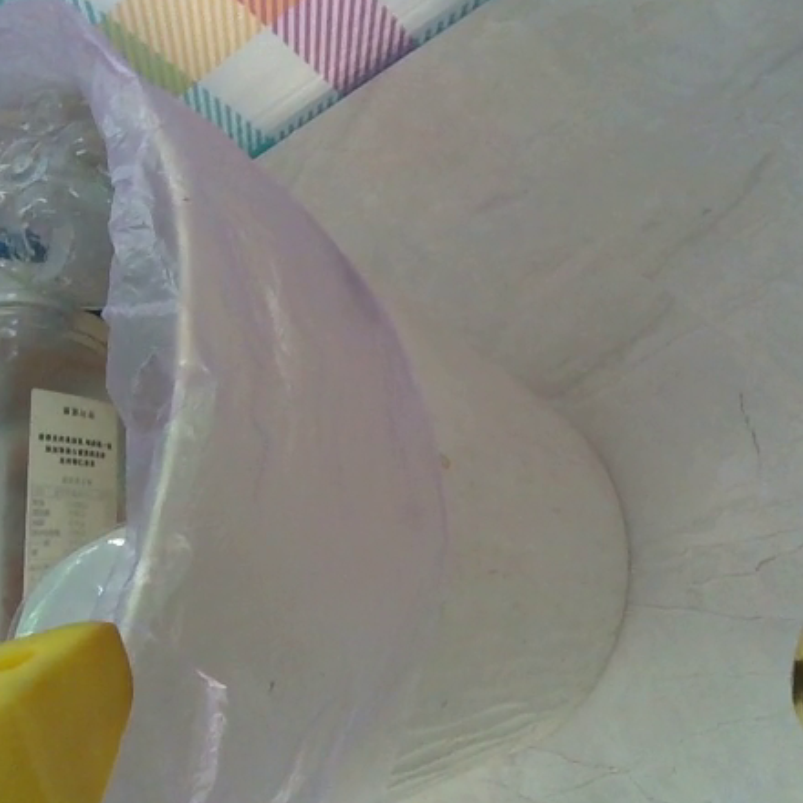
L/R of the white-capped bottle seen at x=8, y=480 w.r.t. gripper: left
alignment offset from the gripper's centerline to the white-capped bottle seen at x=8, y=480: 13.9 cm left, 5.1 cm down
